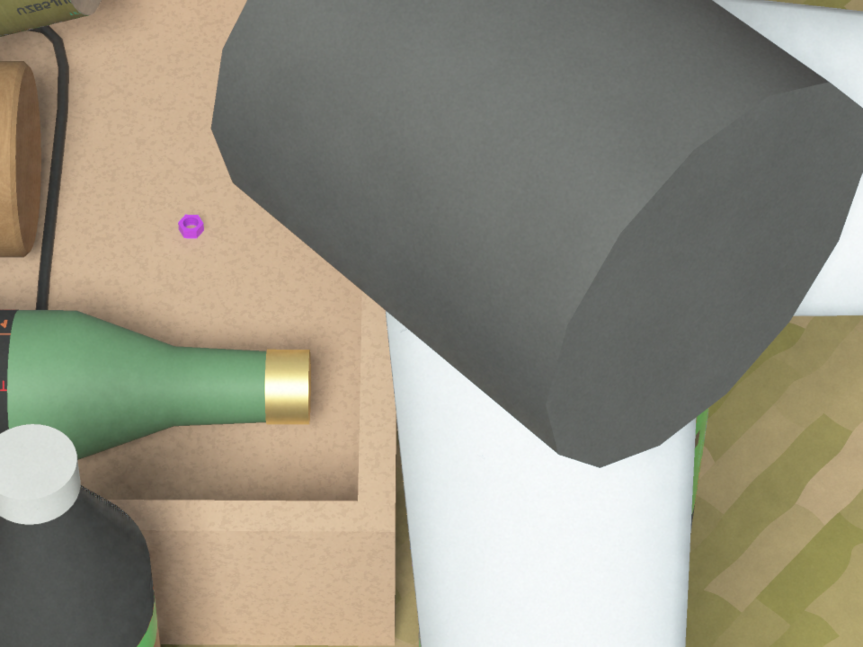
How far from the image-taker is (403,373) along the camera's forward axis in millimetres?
571

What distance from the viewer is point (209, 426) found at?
1115mm

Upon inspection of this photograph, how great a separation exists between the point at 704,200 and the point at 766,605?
1.950ft

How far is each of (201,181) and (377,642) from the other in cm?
25.4

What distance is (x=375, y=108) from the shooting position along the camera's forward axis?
19.90 inches

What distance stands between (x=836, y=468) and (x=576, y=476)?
1.822ft

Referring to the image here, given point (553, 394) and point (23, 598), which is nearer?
point (553, 394)

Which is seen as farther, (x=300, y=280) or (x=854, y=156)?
(x=300, y=280)

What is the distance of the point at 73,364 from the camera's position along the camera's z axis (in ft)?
3.47

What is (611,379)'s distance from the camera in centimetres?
50.9

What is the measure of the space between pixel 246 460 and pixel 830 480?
237 millimetres

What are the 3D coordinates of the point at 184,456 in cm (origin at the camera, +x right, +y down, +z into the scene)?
(-10.0, 5.4, 110.5)

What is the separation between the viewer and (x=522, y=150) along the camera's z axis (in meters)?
0.49

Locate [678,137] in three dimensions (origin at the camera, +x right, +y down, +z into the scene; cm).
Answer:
(4.3, -3.3, 47.9)

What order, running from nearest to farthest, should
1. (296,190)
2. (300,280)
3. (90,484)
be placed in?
(296,190) → (90,484) → (300,280)

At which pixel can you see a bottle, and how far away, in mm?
(137, 381), 1065 mm

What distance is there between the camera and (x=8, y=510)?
2.811 feet

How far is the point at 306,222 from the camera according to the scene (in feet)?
1.75
